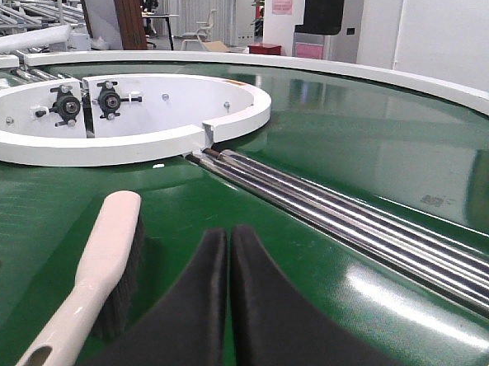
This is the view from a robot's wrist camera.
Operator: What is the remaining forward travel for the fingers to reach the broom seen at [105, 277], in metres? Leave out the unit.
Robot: 0.143
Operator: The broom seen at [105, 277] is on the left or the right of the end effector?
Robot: left
